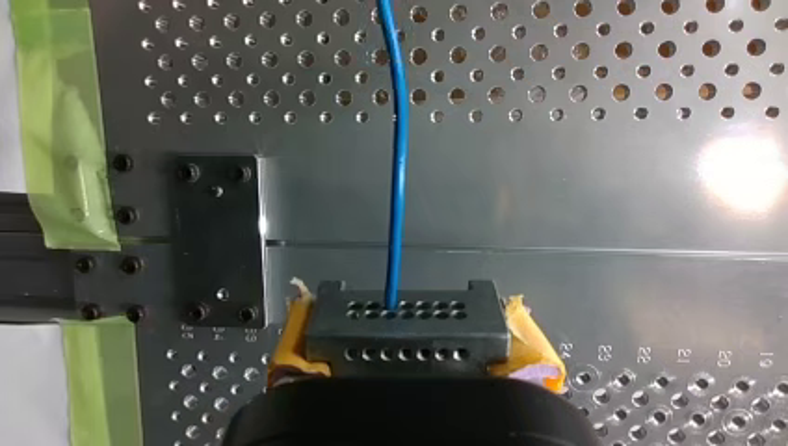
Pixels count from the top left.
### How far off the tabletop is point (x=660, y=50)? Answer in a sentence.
It's 0 cm up.

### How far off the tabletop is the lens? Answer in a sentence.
The camera is at 30 cm.

